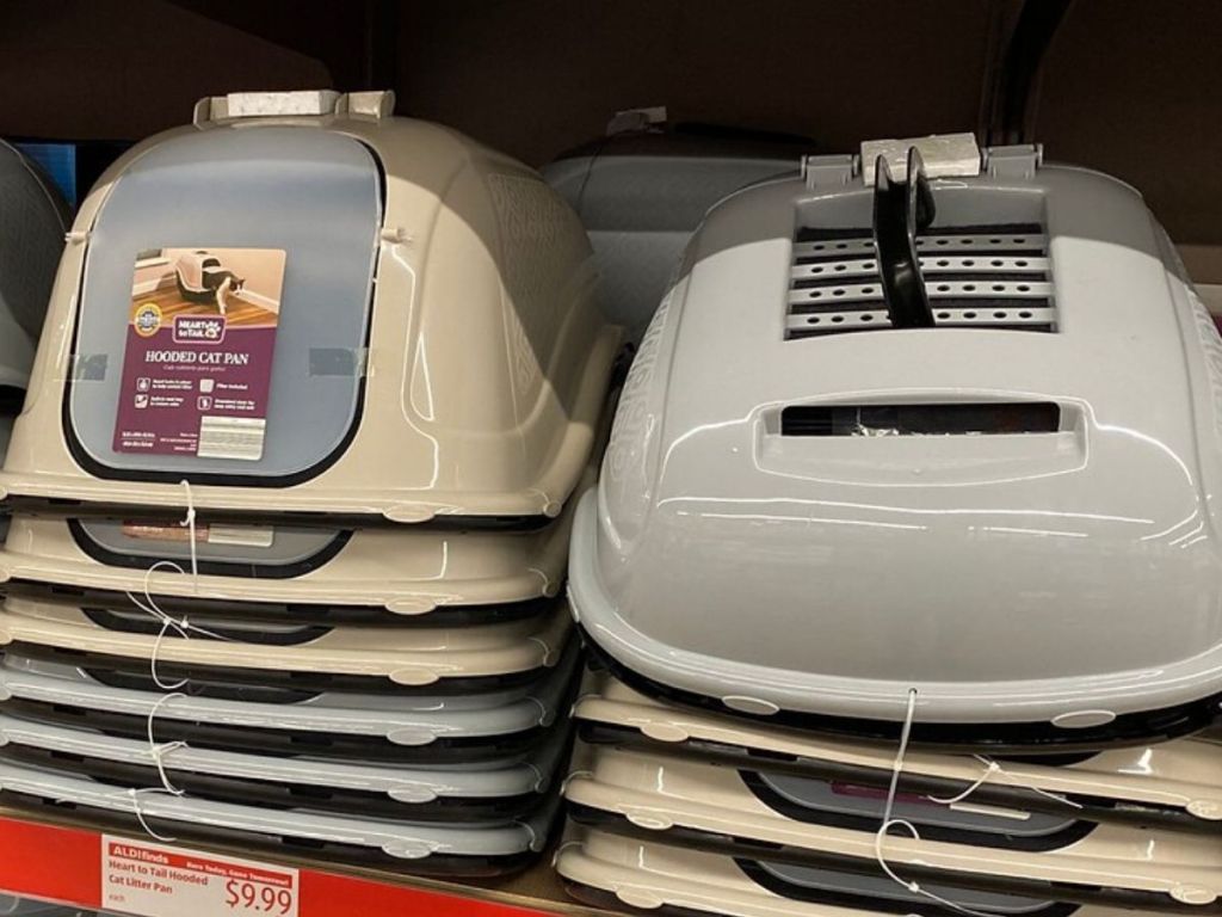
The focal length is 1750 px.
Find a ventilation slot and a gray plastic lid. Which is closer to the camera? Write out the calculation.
Ventilation slot: pixel (920, 420), depth ~ 106.5 cm
Gray plastic lid: pixel (242, 214), depth ~ 123.3 cm
Comparison: 106.5 < 123.3
Answer: ventilation slot
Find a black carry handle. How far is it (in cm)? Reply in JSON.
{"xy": [902, 240], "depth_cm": 109.8}
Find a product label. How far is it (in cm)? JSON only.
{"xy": [199, 354], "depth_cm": 120.5}
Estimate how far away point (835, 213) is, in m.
1.247
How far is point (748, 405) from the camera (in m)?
1.076
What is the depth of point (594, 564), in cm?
113.5
